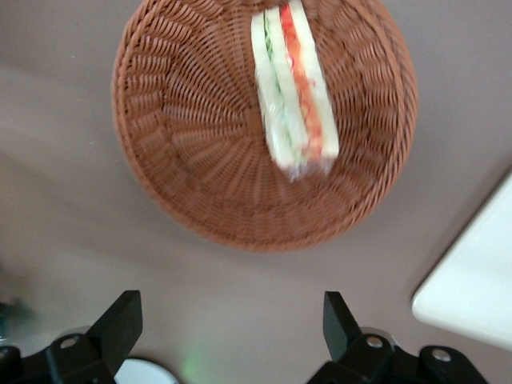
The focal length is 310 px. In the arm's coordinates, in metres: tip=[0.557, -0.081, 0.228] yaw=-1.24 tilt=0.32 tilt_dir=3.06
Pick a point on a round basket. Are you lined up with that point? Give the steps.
Round basket: pixel (217, 153)
Spot straight below the gripper: (271, 157)
Offset right in the image ≈ -0.064 m
Offset up in the image ≈ 0.003 m
Image right, in the arm's axes = (cos(yaw), sin(yaw)) = (cos(-1.24), sin(-1.24)) = (0.325, -0.946)
Image up, in the arm's axes = (-sin(yaw), cos(yaw)) = (0.946, 0.325)
Move = offset right × image right + offset up × image up = -0.064 × (0.325, -0.946) + 0.003 × (0.946, 0.325) = (-0.018, 0.062) m
Target = tip + move = (0.557, -0.081) + (-0.018, 0.062) = (0.539, -0.019) m
Length of the move = √((-0.018)² + 0.062²) = 0.065 m
Lined up (within 0.02 m)? 0.065 ≥ 0.02, so no
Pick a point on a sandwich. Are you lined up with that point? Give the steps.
Sandwich: pixel (293, 95)
Spot straight below the gripper: (271, 157)
Offset right in the image ≈ 0.024 m
Offset up in the image ≈ 0.083 m
Image right, in the arm's axes = (cos(yaw), sin(yaw)) = (cos(-1.24), sin(-1.24)) = (0.325, -0.946)
Image up, in the arm's axes = (-sin(yaw), cos(yaw)) = (0.946, 0.325)
Move = offset right × image right + offset up × image up = 0.024 × (0.325, -0.946) + 0.083 × (0.946, 0.325) = (0.086, 0.004) m
Target = tip + move = (0.557, -0.081) + (0.086, 0.004) = (0.643, -0.077) m
Length of the move = √(0.086² + 0.004²) = 0.086 m
Lined up (within 0.02 m)? 0.086 ≥ 0.02, so no
